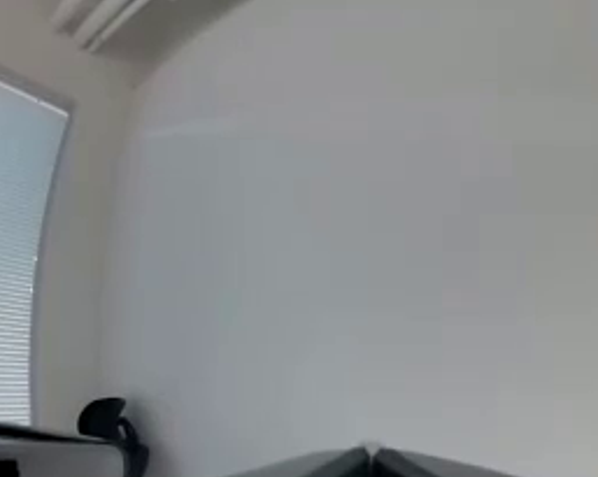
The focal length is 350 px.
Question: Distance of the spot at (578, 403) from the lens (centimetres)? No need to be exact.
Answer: 43 cm

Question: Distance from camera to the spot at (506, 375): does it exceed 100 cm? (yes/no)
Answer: no

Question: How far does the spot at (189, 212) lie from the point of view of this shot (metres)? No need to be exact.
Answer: 1.19 m

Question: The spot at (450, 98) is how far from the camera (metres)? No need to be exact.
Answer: 0.73 m

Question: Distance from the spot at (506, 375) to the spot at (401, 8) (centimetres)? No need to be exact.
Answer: 99 cm

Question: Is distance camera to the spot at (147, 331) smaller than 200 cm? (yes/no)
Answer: yes

